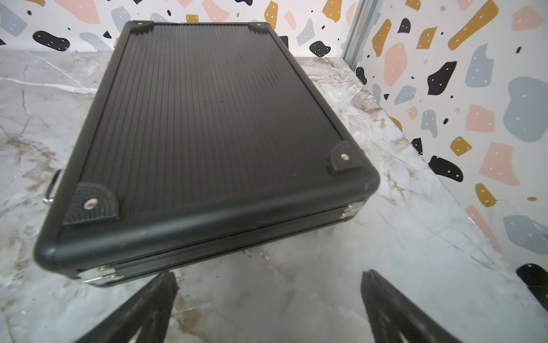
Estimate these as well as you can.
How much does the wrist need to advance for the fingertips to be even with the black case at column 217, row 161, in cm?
5.2 centimeters.
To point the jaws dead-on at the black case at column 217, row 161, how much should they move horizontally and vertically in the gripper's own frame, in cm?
3.5 centimeters to the left and 3.7 centimeters up.
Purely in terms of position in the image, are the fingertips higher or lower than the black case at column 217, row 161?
Lower.
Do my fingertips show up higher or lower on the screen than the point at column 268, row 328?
Higher.
